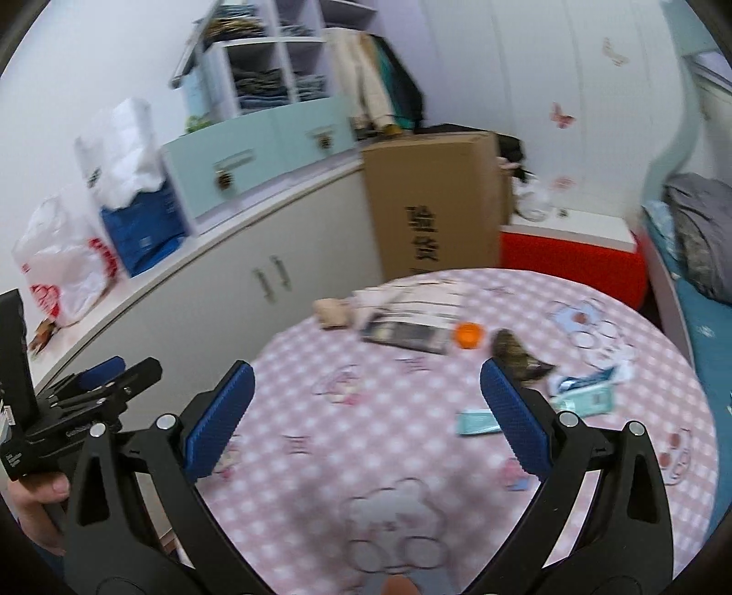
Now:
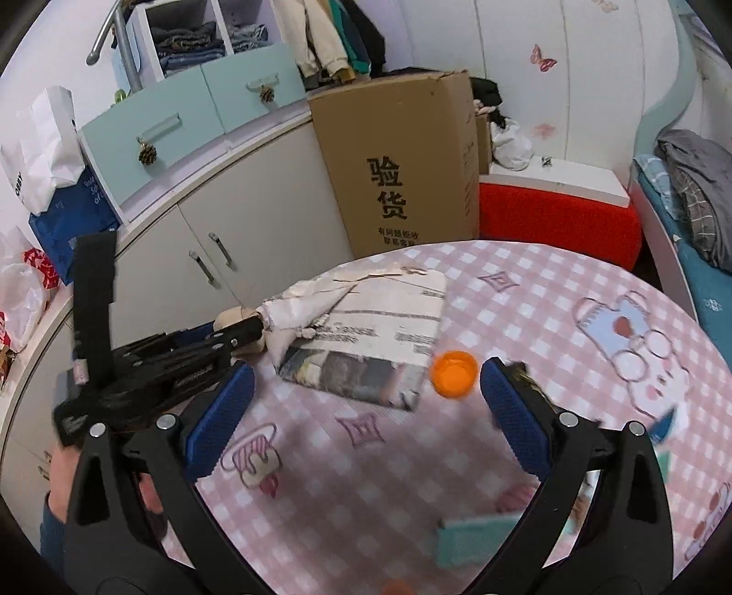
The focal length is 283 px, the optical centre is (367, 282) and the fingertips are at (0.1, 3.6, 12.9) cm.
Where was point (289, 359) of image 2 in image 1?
[368, 326]
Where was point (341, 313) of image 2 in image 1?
[400, 303]
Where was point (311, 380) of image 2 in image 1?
[383, 337]
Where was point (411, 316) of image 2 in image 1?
[444, 304]
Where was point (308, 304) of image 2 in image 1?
[381, 295]
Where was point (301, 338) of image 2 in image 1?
[377, 313]
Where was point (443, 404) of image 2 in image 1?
[461, 351]
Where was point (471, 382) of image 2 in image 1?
[478, 339]
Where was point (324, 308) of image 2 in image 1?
[389, 299]
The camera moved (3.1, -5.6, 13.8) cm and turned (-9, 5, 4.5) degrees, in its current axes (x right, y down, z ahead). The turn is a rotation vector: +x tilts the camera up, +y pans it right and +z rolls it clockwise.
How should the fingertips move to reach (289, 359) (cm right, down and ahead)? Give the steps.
Same point in image 1: (368, 326)
Lens distortion: small
With the camera's turn undone = (368, 326) rotated by (9, -5, -4.5) degrees = (345, 282)
Disparity in y = 282 - 359 = -77 px
Pixels from centre = 282 - 282 = 0 px
Depth = (focal length * move down - pixels from centre * move ahead) / disparity = (283 * (-5.6) - 0 * 13.8) / (-77) = (-1584.8 - 0) / (-77) = -1584.8 / (-77) = 20.6 cm
Right of the camera ~ -5.9 cm
Down from the camera ~ 5.9 cm
Offset = (right, down, depth) - fingertips = (-5.9, 5.9, 20.6) - (0.1, 3.6, 12.9) = (-6.0, 2.3, 7.7) cm
Is that point where the fingertips would close? no
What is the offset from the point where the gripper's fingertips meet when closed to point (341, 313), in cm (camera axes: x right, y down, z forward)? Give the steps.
Same point in image 1: (400, 303)
Lens distortion: small
With the camera's turn undone = (400, 303) rotated by (9, -5, -4.5) degrees = (375, 257)
Disparity in y = 257 - 313 = -56 px
Pixels from centre = 257 - 282 = -25 px
Depth = (focal length * move down - pixels from centre * move ahead) / disparity = (283 * (-5.6) - (-25) * 13.8) / (-56) = (-1584.8 - (-345)) / (-56) = -1239.8 / (-56) = 22.1 cm
Right of the camera = (x - centre x) * depth / focal length = (341 - 367) * 22.1 / 283 = -2.0 cm
Down from the camera = (y - centre y) * depth / focal length = (313 - 282) * 22.1 / 283 = 2.4 cm
Offset = (right, down, depth) - fingertips = (-2.0, 2.4, 22.1) - (0.1, 3.6, 12.9) = (-2.1, -1.2, 9.2) cm
Is that point where the fingertips would close? no
